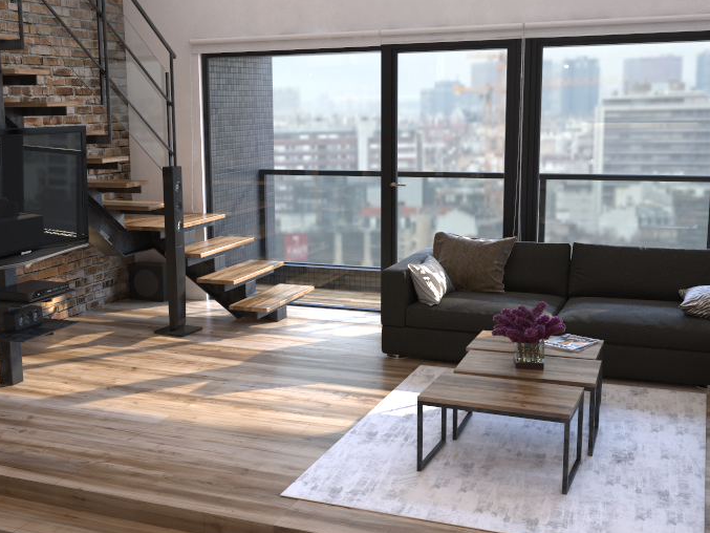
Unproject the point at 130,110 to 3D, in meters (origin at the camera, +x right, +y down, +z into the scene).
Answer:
(-1.50, -1.04, 6.14)

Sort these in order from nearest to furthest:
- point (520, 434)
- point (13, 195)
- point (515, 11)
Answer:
point (520, 434)
point (13, 195)
point (515, 11)

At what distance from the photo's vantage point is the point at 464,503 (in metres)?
3.84

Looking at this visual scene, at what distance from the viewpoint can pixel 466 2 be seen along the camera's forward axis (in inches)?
263

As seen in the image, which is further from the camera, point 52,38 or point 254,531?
point 52,38

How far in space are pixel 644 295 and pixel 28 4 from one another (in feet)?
13.5

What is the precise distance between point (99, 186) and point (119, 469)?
272 centimetres

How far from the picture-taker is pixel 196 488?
397cm

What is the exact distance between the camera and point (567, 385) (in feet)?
14.2

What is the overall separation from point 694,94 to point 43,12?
4.20m

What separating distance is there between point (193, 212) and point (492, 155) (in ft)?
8.28

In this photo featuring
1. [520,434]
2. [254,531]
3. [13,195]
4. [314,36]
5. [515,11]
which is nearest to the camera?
[254,531]

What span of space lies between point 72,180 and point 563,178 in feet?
11.2

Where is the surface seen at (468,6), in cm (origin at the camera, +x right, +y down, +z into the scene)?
(80, -184, 668)

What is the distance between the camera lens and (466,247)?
249 inches

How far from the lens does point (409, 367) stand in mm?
5815

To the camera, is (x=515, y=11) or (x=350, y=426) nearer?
(x=350, y=426)

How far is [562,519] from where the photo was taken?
3701 mm

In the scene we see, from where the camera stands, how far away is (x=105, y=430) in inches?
184

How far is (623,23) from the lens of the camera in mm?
6319

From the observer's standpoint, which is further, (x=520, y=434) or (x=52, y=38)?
(x=52, y=38)

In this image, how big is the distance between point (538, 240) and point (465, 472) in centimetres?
304

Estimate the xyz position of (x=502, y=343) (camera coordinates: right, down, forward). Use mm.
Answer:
(782, 410, 5005)
